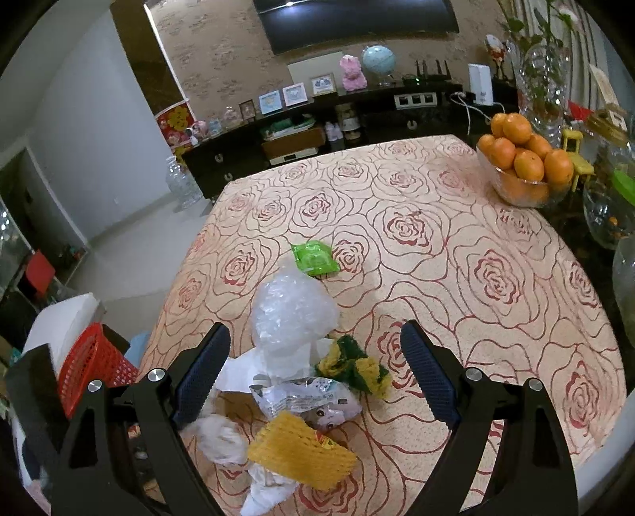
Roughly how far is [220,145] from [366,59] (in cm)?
96.0

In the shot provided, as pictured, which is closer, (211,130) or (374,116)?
(374,116)

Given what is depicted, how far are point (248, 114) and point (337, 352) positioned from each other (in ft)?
4.646

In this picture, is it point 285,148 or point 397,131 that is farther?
point 285,148

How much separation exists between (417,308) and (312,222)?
0.223 metres

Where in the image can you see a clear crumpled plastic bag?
[292,310]

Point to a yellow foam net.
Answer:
[302, 453]

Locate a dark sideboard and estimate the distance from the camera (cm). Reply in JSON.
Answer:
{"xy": [248, 147], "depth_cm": 127.5}

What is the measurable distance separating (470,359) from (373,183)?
0.341m

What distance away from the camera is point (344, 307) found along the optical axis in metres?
0.268

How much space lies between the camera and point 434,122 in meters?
1.027

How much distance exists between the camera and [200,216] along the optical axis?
1.525 metres

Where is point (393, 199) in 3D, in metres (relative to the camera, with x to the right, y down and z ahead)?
(0.126, -0.101, 0.378)

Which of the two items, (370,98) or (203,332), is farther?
(370,98)

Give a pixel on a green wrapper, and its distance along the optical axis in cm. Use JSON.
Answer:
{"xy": [316, 258], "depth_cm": 31.0}

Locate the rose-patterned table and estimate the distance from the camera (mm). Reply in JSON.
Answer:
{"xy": [457, 246], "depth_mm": 276}

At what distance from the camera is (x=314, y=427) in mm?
172

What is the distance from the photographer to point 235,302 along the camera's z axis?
31.9 centimetres

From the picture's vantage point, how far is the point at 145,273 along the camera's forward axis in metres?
1.283

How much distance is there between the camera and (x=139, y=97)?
124.8 centimetres

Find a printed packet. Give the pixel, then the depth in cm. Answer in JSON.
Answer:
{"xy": [306, 401], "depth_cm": 16.3}

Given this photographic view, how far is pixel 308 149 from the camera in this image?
1.319 meters

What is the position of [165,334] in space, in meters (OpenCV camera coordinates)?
(-0.228, 0.111, 0.311)
